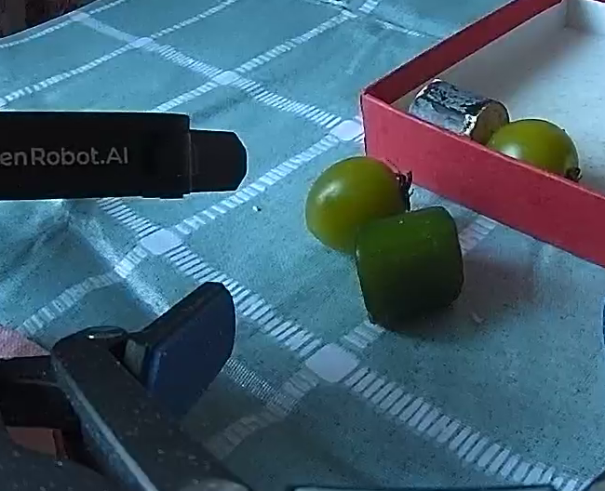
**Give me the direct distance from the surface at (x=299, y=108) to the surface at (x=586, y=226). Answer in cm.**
16.4 centimeters.

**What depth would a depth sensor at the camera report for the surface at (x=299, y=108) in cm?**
33.6 centimeters.

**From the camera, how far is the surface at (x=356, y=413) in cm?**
19.7 centimeters.

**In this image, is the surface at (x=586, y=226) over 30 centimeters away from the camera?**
No.

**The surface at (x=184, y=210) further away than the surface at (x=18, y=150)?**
Yes.

